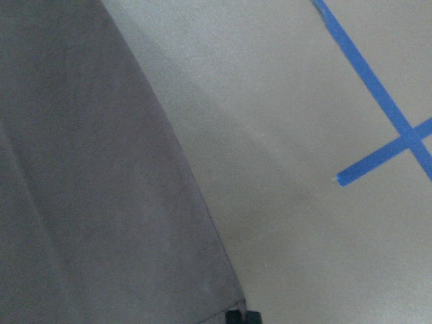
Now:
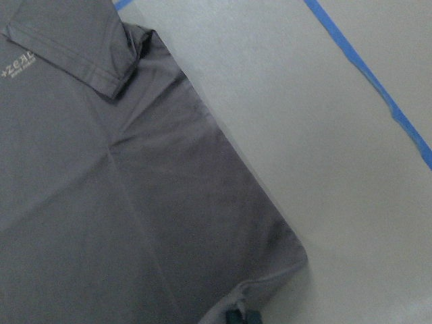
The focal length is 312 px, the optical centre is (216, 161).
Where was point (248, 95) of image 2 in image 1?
out of view
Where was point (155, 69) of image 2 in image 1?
out of view
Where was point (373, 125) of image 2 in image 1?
out of view
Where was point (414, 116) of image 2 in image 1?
out of view
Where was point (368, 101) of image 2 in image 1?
out of view
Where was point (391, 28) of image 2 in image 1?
out of view
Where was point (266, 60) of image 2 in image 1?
out of view
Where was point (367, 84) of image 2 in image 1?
out of view
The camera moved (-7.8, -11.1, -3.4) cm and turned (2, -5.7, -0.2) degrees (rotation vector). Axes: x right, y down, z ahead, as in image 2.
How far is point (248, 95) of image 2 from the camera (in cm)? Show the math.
Match in image 1: out of view, so can't triangulate
Depth ≈ 30.1 cm
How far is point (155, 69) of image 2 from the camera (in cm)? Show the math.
Match in image 1: out of view, so can't triangulate
Depth ≈ 31.3 cm
